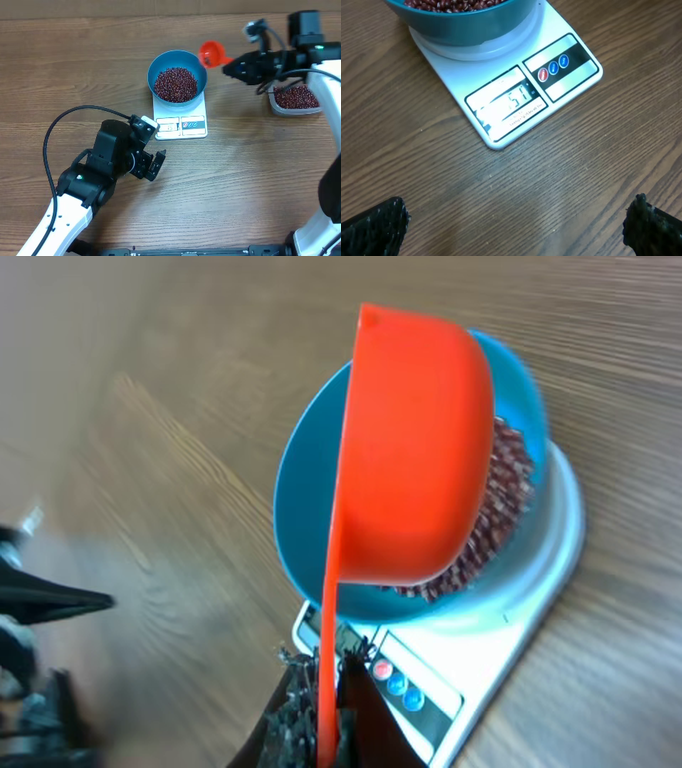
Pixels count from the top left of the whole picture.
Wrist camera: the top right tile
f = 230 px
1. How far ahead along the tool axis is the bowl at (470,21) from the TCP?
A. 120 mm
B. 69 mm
A. 120 mm
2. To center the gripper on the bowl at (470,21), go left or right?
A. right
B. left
B. left
